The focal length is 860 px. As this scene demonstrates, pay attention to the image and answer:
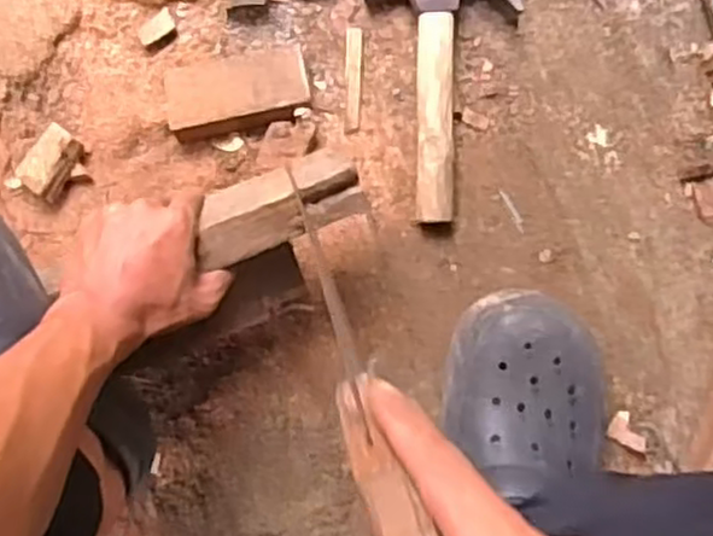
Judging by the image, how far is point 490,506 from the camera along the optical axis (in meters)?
0.26

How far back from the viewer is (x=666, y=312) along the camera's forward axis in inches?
28.60

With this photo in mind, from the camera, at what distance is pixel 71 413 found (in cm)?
40.9

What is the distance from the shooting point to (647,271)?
724mm

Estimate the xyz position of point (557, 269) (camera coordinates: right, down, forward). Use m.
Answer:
(0.158, -0.001, 0.724)

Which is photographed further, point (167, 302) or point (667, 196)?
point (667, 196)

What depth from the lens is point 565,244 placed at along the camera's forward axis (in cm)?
72.4

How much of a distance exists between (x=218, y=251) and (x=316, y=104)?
21.0 cm

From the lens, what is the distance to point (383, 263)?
72.0 centimetres

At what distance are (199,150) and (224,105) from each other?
2.05 inches

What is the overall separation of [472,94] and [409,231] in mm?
124

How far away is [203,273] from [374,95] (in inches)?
9.66

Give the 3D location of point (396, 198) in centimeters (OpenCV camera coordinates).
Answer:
(3.1, -5.9, 72.1)

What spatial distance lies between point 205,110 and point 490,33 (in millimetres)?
245

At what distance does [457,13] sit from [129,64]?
28.2 cm

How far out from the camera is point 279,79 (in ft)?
2.28

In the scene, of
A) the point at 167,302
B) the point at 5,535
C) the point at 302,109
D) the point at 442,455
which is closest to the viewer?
the point at 442,455

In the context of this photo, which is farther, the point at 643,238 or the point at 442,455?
the point at 643,238

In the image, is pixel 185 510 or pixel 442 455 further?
pixel 185 510

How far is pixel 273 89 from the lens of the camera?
0.69 metres

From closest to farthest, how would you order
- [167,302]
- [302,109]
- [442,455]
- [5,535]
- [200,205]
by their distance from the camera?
[442,455], [5,535], [167,302], [200,205], [302,109]

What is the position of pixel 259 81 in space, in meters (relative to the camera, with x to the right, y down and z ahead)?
(-0.080, -0.155, 0.694)

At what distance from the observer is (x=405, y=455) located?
285 millimetres
